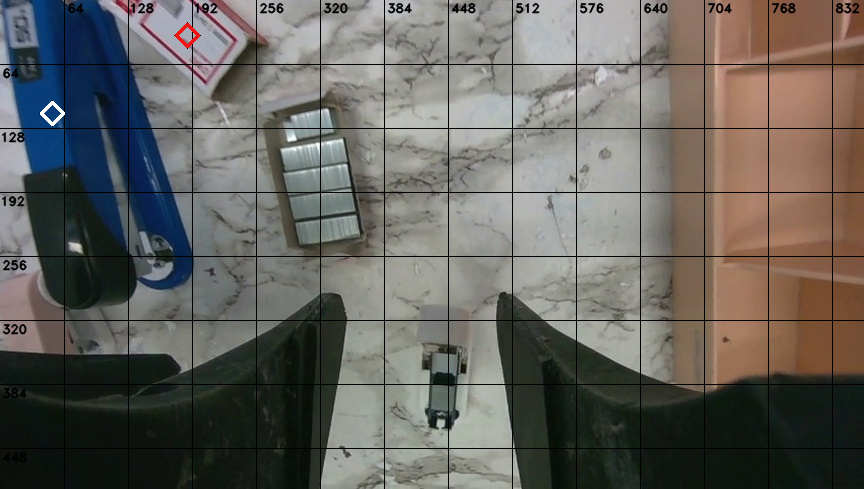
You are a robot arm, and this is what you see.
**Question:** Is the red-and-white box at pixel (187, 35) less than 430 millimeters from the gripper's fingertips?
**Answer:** yes

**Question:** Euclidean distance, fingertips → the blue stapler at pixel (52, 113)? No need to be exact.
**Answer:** 186 millimeters away.

